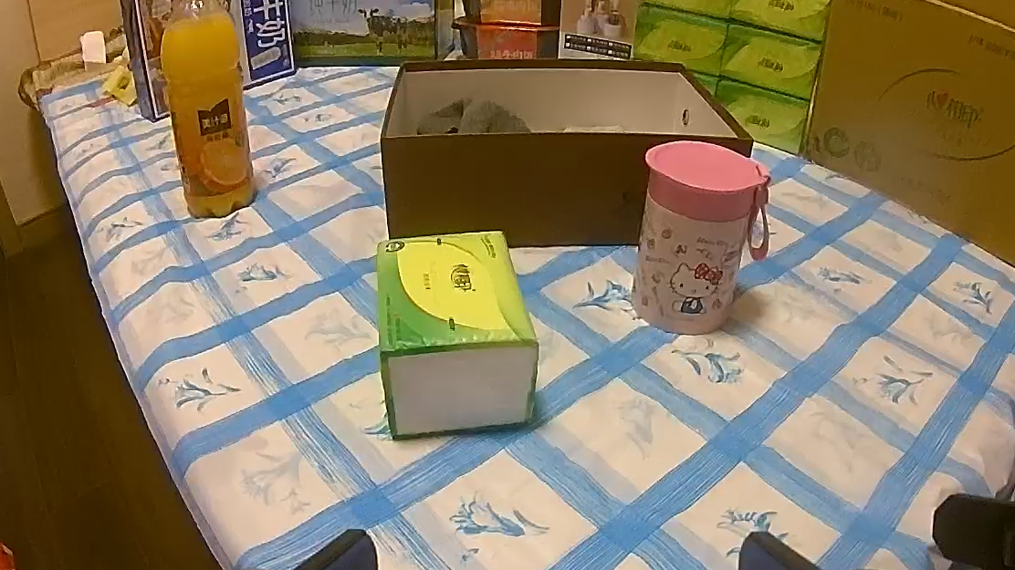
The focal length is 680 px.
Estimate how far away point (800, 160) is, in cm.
84.7
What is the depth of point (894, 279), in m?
0.644
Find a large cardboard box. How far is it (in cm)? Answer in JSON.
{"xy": [985, 46], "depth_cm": 58.9}
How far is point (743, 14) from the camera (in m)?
0.801
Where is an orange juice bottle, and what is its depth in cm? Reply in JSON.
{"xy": [199, 50], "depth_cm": 57.1}
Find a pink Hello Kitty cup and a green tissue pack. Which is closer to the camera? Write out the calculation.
Pink Hello Kitty cup: pixel (706, 191), depth ≈ 47.6 cm
Green tissue pack: pixel (457, 338), depth ≈ 41.3 cm
Comparison: 41.3 < 47.6
Closer to the camera: green tissue pack
